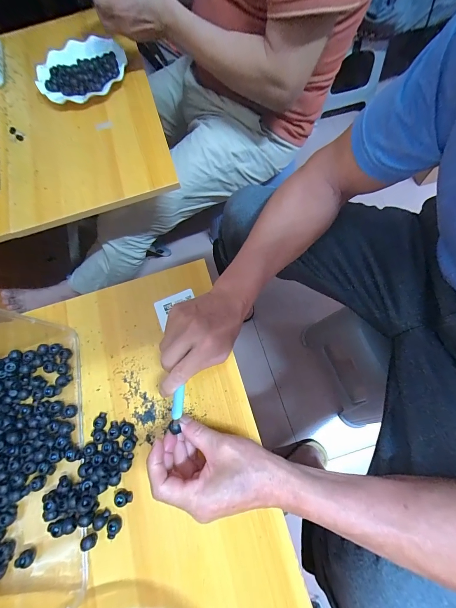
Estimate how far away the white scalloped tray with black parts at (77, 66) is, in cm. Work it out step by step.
Opposite edges: (35, 69), (125, 69)
True size ≈ 18.0 cm
Size in pixels = 125 − 35 = 90 px
Focal length ≈ 270 px
Depth = focal length × true size / size in pixels = 270 × 18.0 / 90 = 54.0 cm
